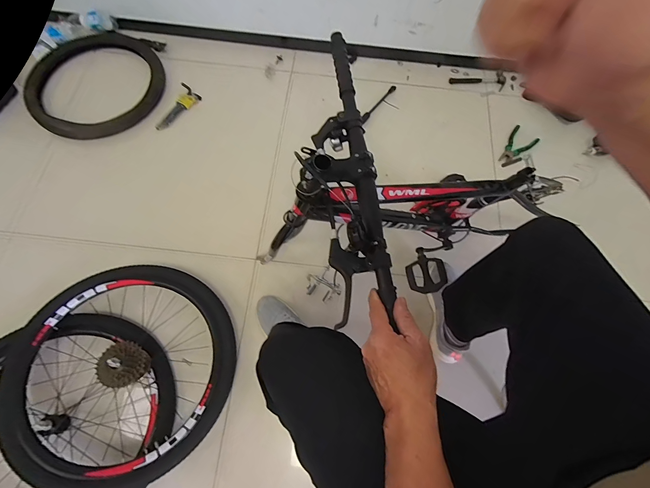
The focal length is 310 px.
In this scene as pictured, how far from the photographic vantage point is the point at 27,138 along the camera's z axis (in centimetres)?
103.6

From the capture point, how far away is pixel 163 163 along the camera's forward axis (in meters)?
1.04

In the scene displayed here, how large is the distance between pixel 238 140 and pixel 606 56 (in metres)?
1.07

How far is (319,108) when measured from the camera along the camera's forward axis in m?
1.16

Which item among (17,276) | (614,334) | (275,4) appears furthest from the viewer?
(275,4)

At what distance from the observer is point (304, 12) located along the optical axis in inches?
43.98

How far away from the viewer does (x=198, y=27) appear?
3.805ft

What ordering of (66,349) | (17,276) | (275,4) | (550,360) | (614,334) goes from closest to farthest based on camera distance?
(614,334) < (550,360) < (66,349) < (17,276) < (275,4)

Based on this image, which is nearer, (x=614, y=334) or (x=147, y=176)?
(x=614, y=334)

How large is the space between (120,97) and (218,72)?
354mm

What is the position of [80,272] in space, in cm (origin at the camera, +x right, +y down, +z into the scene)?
(-71.4, 8.3, 90.4)

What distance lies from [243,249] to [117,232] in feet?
1.28

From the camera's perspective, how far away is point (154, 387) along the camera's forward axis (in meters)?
0.80

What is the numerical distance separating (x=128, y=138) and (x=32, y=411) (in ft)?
2.69

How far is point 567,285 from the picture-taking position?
1.700ft

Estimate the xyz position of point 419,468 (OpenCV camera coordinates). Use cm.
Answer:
(8.9, 21.3, 29.2)

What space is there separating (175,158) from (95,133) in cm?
26.6

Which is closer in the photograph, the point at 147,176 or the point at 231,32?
the point at 147,176

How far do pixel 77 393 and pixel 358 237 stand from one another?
85.6cm

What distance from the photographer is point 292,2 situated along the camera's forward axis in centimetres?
108.9

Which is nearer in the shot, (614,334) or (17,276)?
(614,334)

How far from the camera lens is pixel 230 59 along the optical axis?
1200 mm

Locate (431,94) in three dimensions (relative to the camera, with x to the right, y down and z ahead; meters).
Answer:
(0.425, -0.597, 1.234)
